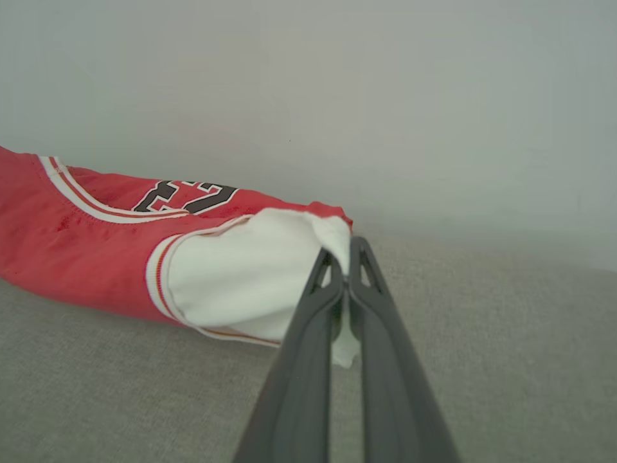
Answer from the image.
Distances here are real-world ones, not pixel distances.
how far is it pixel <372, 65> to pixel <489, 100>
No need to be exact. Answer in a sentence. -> In the real scene, pixel <372, 65> and pixel <489, 100> are separated by 128 mm, point to point.
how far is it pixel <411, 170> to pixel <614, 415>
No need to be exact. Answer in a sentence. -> In the real scene, pixel <411, 170> and pixel <614, 415> are separated by 296 mm, point to point.
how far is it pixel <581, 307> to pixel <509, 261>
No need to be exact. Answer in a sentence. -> In the real scene, pixel <581, 307> and pixel <509, 261> are separated by 64 mm, point to point.
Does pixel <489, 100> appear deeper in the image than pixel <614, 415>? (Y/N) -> Y
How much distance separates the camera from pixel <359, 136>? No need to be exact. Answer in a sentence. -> Relative to the camera, pixel <359, 136> sits at a depth of 371 mm.
